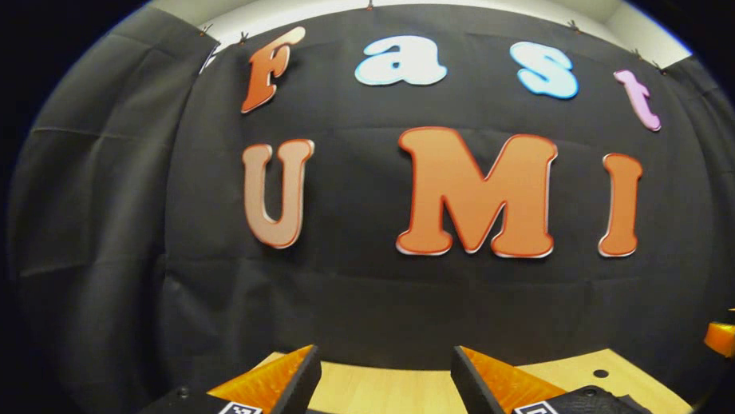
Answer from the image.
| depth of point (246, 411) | 5 centimetres |
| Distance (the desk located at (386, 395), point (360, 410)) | 9 centimetres |
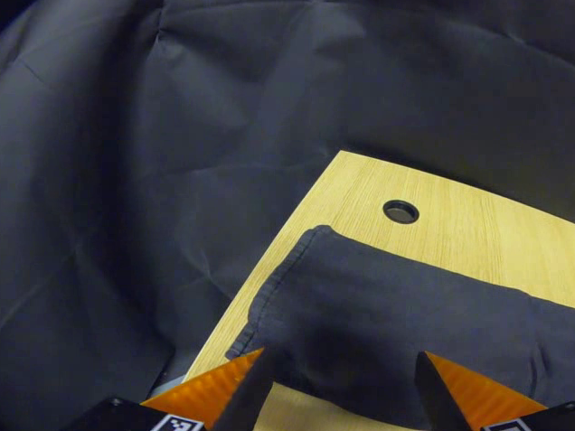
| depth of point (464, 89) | 26 centimetres |
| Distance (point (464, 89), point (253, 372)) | 37 centimetres |
